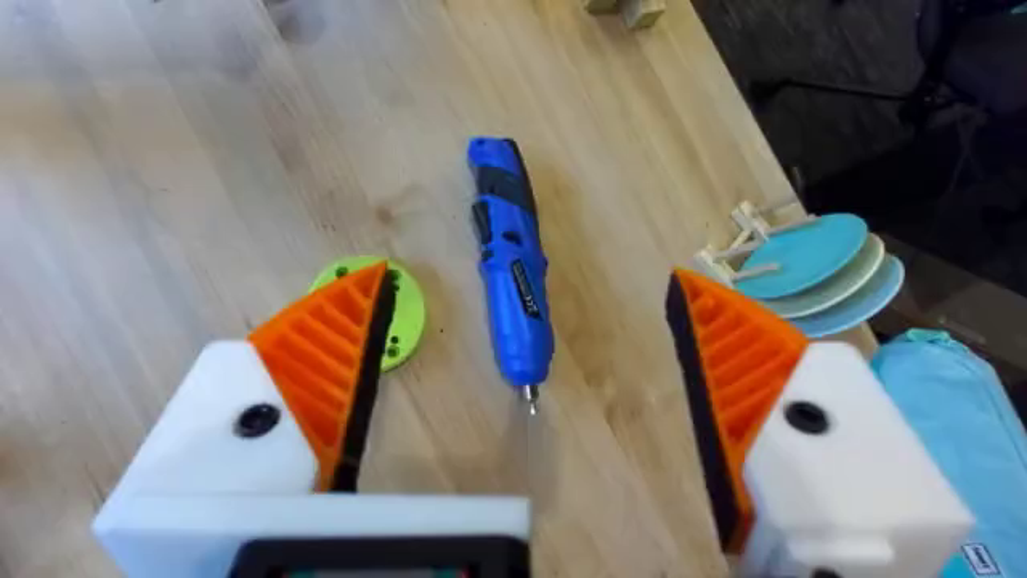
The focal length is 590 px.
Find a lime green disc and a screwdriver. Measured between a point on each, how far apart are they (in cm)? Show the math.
Lime green disc: pixel (408, 318), depth ≈ 44.5 cm
Screwdriver: pixel (504, 214), depth ≈ 46.7 cm
Gap in the image plane ≈ 10.9 cm
Depth gap = 46.7 - 44.5 = 2.2 cm
Distance = √(gap in the image plane² + depth gap²) = √(10.9² + 2.2²) = 11.1 cm
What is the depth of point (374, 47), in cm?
50.2
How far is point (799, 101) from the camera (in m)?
1.749
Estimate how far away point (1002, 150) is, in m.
1.249
